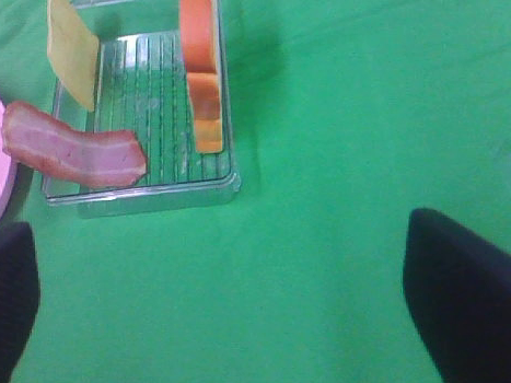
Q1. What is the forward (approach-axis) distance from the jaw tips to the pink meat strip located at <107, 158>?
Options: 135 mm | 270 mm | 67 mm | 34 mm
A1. 270 mm

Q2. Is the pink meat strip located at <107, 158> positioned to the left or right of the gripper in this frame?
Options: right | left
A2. left

